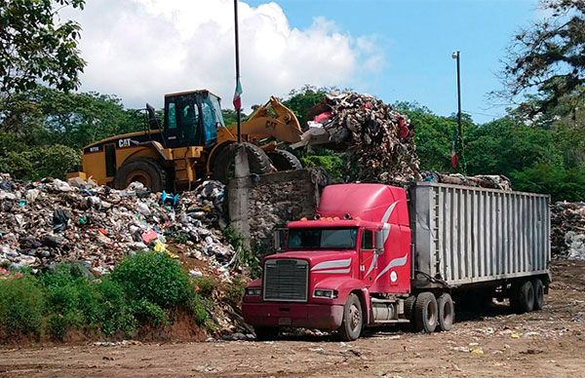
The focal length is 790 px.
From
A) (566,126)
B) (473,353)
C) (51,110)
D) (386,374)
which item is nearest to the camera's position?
(386,374)

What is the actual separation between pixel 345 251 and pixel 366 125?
18.5ft

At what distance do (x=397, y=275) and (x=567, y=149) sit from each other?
37.8m

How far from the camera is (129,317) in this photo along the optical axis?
14047mm

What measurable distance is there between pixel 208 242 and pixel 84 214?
3.00 m

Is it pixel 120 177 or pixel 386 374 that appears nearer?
pixel 386 374

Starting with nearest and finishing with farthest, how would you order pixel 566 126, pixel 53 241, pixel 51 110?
pixel 53 241, pixel 566 126, pixel 51 110

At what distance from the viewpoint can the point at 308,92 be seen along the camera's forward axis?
155 feet

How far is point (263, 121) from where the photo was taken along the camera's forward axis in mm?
21875

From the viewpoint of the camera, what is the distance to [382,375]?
922 cm

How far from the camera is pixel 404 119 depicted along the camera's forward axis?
19.7 m

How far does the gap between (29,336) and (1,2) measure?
6.50m

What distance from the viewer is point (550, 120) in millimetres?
53312

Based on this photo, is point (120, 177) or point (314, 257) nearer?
point (314, 257)

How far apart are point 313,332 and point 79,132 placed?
108 feet

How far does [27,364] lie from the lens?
402 inches

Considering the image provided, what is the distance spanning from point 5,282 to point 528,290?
13222 millimetres

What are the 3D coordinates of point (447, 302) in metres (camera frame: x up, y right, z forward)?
(-2.36, 3.22, 16.34)

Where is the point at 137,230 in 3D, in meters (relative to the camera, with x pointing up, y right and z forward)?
(-0.97, -3.61, 18.36)

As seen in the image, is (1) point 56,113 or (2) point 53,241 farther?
(1) point 56,113

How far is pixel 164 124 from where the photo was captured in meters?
22.5

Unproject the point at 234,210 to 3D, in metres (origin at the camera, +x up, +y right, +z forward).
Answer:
(-0.55, -1.46, 19.81)

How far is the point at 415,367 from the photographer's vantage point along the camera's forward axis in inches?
389
